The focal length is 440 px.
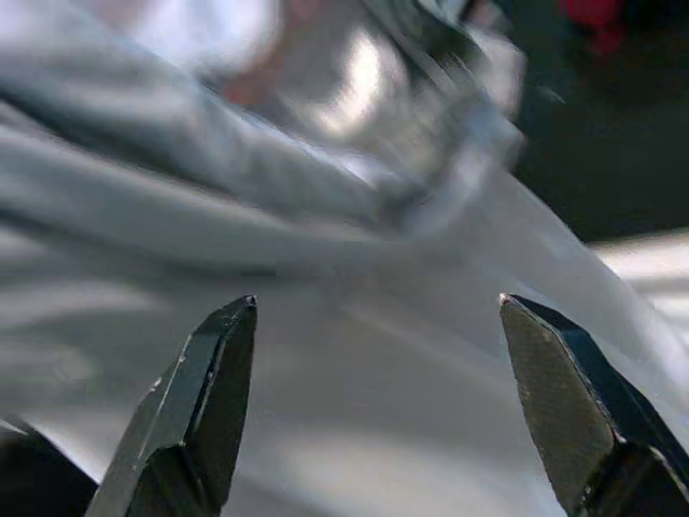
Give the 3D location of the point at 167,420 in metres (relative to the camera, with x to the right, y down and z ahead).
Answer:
(-0.029, 0.027, 0.070)

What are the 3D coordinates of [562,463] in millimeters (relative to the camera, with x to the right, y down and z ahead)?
(41, 40, 81)

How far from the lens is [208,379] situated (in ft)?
0.248

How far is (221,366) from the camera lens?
80 millimetres

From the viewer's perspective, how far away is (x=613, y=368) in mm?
75

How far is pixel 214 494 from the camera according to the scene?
0.245 ft

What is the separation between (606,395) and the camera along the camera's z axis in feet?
0.232

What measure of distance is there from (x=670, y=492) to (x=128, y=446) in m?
0.086

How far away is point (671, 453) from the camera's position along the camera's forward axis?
0.064 meters

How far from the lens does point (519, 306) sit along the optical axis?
0.339 feet

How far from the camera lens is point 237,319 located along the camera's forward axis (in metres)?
0.094

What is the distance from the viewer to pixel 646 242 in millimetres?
877

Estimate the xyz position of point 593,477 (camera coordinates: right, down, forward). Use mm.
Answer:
(42, 38, 73)
